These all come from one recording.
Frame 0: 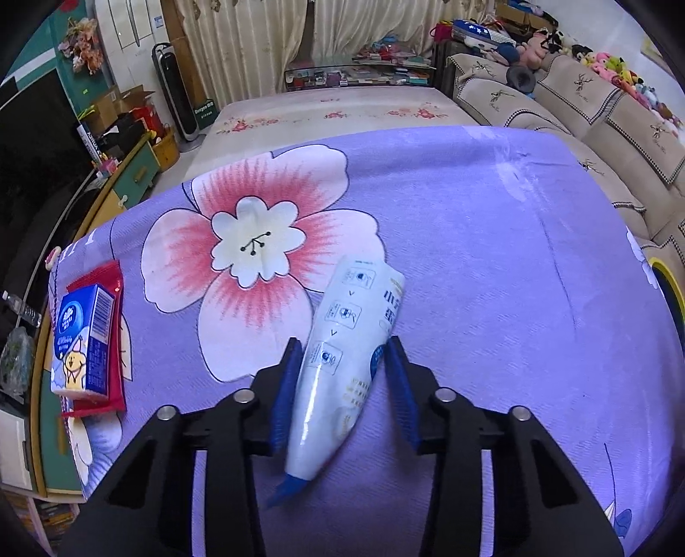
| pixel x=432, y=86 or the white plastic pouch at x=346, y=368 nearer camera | white plastic pouch at x=346, y=368 |
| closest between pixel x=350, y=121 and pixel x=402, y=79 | pixel x=350, y=121 |
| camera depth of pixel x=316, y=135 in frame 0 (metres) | 1.21 |
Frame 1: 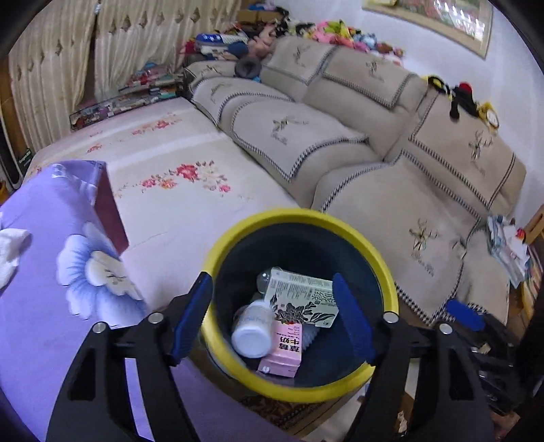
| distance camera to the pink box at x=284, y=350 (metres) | 0.22 |
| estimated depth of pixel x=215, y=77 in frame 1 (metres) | 1.38 |
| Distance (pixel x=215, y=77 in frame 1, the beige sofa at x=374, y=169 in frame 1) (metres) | 1.47 |
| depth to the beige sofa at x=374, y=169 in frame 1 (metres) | 0.79 |
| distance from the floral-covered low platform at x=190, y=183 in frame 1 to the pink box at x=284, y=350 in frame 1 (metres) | 0.91 |
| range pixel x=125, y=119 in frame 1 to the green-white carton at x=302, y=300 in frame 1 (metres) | 2.01 |
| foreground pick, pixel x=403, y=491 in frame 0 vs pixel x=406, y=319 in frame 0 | pixel x=403, y=491 in frame 0 |
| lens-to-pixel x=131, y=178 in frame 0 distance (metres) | 1.11 |
